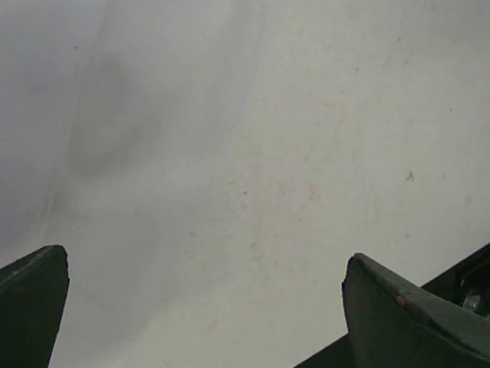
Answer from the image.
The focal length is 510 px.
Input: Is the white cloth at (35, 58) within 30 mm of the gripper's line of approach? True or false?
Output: False.
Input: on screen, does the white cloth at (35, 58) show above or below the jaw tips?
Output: Above.
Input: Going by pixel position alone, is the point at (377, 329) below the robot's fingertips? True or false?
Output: True.
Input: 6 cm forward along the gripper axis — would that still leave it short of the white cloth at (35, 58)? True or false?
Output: True.
